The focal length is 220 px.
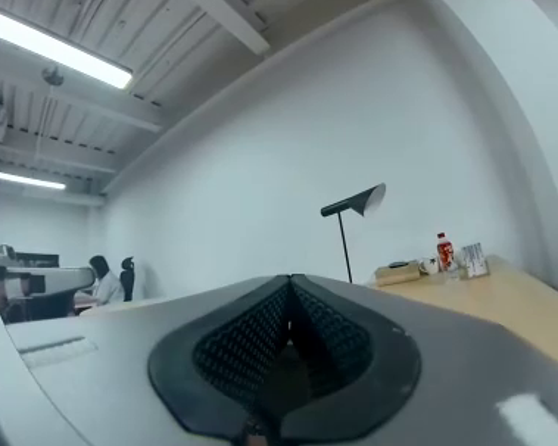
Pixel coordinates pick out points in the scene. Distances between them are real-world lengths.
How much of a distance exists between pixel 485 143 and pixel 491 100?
280 mm

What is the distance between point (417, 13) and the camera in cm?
97.4

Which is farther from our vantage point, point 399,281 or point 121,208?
point 121,208

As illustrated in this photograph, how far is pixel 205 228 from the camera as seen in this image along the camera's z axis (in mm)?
2218

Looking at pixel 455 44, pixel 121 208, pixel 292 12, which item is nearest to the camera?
pixel 455 44

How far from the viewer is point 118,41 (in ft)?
4.682

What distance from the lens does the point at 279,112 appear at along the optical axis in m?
1.682

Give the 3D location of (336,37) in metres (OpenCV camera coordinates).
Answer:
(0.463, -1.470, 1.345)

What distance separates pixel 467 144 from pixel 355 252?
3.119 feet

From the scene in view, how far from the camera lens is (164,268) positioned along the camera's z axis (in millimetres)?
2700

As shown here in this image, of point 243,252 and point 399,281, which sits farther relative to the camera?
point 243,252

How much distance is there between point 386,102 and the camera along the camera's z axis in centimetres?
121.2

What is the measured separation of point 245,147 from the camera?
1895 mm

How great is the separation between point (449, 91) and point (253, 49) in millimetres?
1644

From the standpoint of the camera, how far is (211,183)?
2154 millimetres

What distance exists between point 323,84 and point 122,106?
2435 mm

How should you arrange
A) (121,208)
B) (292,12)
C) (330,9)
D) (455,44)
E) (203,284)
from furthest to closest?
(121,208) > (203,284) > (292,12) > (330,9) > (455,44)

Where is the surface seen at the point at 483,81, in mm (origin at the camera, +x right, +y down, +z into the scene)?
(1236, -761, 834)

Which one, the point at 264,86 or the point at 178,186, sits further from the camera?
the point at 178,186

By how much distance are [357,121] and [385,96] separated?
0.849 ft

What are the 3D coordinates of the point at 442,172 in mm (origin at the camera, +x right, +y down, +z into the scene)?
(949, -245, 1083)

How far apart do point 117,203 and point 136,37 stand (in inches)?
123.26

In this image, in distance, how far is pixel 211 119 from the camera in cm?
216.9
